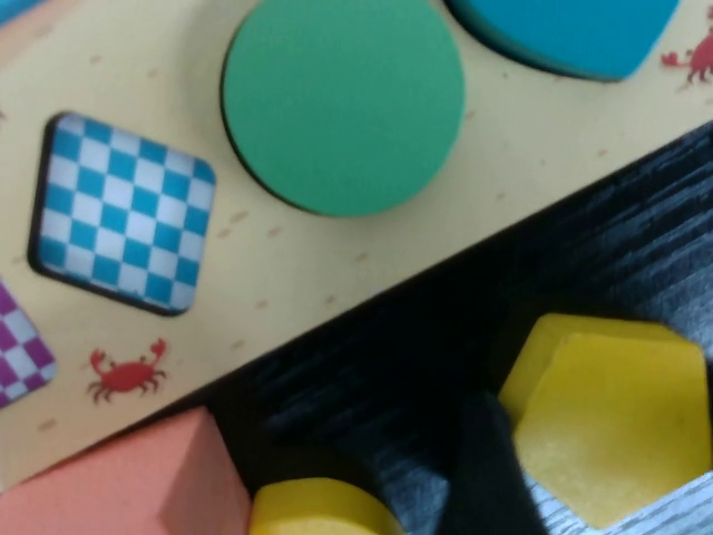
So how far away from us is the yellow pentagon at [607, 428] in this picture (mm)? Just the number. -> 108
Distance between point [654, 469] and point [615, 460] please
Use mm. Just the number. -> 7
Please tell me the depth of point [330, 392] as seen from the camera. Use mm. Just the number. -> 117
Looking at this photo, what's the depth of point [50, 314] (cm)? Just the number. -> 10.3
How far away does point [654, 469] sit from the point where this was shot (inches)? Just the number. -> 4.4
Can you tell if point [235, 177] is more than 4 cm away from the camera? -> Yep
